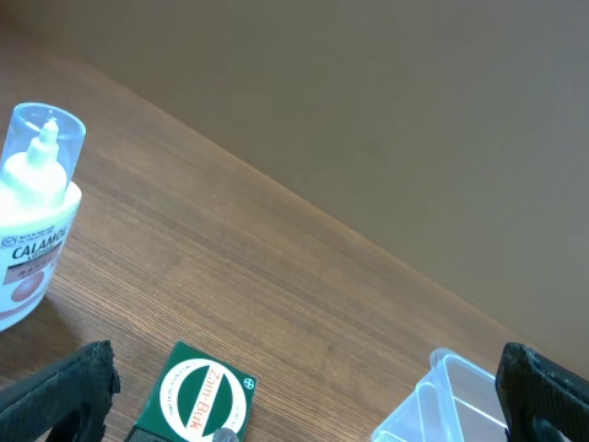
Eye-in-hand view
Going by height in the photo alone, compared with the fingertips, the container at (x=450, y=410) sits lower.
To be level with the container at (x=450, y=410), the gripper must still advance 9.6 centimetres.
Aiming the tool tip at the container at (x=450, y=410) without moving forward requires 8.7 centimetres to the right and 13.8 centimetres down.
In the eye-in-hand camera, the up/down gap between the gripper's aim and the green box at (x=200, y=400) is 12.8 centimetres down.
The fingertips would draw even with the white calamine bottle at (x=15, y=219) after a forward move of 9.5 centimetres.
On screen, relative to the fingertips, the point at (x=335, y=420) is lower.
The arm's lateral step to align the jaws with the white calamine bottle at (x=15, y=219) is 13.7 centimetres to the left.
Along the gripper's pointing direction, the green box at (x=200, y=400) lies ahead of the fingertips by 9.5 centimetres.
